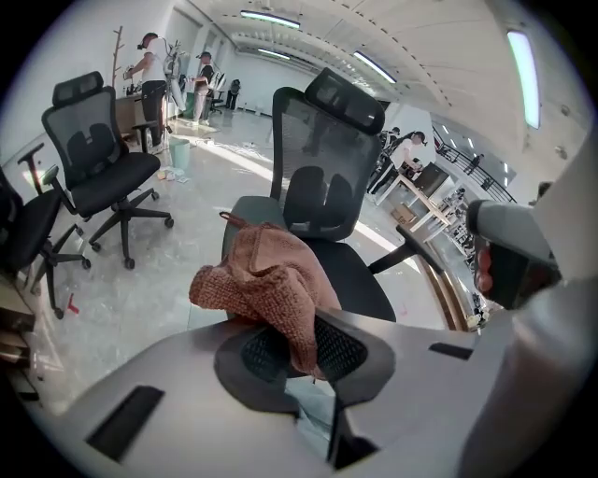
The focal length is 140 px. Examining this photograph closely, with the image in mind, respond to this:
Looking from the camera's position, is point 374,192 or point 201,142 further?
point 374,192

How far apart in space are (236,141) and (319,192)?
2474mm

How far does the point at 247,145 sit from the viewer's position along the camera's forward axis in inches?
82.86

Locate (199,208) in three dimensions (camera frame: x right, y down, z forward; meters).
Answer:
(-0.817, -0.242, 1.002)

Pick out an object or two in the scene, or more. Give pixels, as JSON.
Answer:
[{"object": "reddish-brown cloth", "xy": [266, 285]}]

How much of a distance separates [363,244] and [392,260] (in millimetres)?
1120

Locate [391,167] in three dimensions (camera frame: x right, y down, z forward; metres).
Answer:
(1.647, -1.275, 2.123)

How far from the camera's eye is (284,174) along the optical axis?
0.468 meters

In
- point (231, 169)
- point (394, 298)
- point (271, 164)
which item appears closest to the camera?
point (394, 298)

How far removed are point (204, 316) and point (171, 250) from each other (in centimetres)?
47.5

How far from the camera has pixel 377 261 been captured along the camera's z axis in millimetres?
591

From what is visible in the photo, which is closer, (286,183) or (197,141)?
(286,183)

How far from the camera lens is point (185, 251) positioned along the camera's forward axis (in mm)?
767

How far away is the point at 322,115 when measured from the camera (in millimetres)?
425

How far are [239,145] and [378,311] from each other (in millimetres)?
2741

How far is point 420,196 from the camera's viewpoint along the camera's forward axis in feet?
5.640

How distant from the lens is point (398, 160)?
81.12 inches

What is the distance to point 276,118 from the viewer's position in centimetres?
38.9
